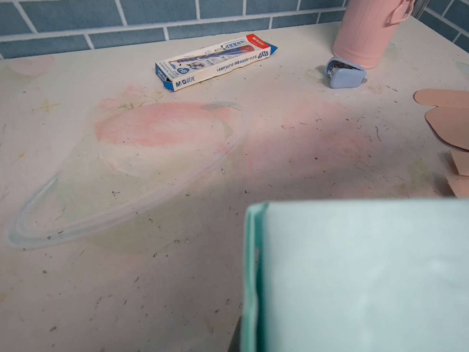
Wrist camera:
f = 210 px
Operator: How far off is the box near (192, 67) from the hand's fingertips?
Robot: about 33.2 centimeters
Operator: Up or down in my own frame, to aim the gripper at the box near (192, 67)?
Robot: up
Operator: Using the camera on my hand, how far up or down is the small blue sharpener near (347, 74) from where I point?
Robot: 11.0 centimeters up
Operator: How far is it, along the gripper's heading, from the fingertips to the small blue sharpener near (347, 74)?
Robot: about 31.5 centimeters
